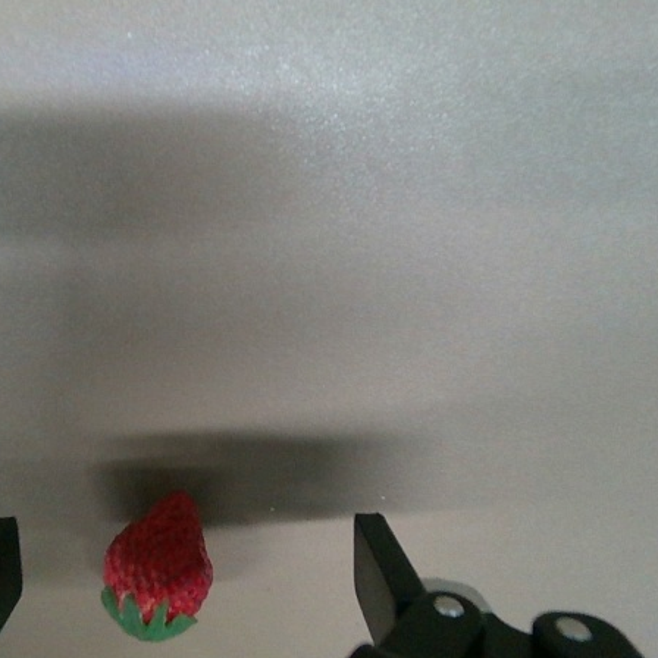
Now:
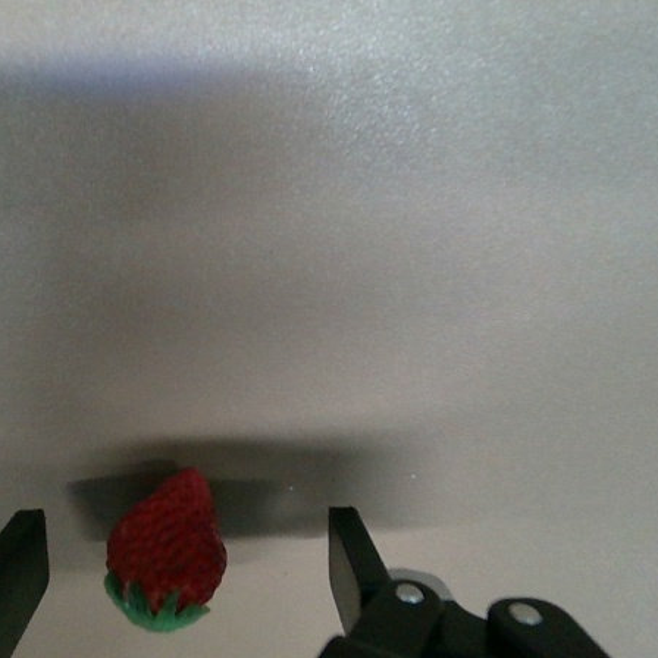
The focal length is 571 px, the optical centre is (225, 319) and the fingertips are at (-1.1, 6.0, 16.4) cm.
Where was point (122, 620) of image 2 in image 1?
[117, 628]
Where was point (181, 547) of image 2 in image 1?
[171, 563]
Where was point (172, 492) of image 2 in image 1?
[163, 513]
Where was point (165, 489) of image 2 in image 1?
[156, 510]
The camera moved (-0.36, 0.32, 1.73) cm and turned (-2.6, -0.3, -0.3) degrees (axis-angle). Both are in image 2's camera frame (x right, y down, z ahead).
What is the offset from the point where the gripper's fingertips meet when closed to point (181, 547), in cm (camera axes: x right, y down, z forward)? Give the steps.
Match in image 1: (171, 563)
Lens distortion: small
With the camera's turn undone = (171, 563) rotated by (2.6, 0.3, 0.3) degrees = (174, 533)
Parallax in y = 533 − 547 = -14 px
Pixels from centre = 533 − 319 = 214 px
Depth = (focal length × move down − pixels from centre × move ahead) / parallax = (571 × 0.32 − 214 × 1.73) / (-14) = (182.72 − 370.22) / (-14) = -187.5 / (-14) = 13.4 cm
Right of the camera = (x − centre x) × depth / focal length = (181 − 225) × 13.4 / 571 = -1.0 cm
Down from the camera = (y − centre y) × depth / focal length = (547 − 319) × 13.4 / 571 = 5.4 cm
Offset = (right, down, depth) − fingertips = (-1.0, 5.4, 13.4) − (-1.1, 6.0, 16.4) = (0.1, -0.6, -3.0) cm
Would the fingertips close on that exact spot? maybe
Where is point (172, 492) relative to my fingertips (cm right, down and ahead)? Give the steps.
Match in image 1: (163, 513)
Lens distortion: small
With the camera's turn undone = (163, 513) rotated by (2.6, 0.3, 0.3) degrees = (166, 484)
Parallax in y = 484 − 492 = -8 px, too small to triangulate
Estimated depth ≈ 14.7 cm
Right of the camera = (x − centre x) × depth / focal length = (172 − 225) × 14.7 / 571 = -1.4 cm
Down from the camera = (y − centre y) × depth / focal length = (492 − 319) × 14.7 / 571 = 4.5 cm
Offset = (right, down, depth) − fingertips = (-1.4, 4.5, 14.7) − (-1.1, 6.0, 16.4) = (-0.3, -1.5, -1.7) cm
Would the fingertips close on that exact spot? maybe
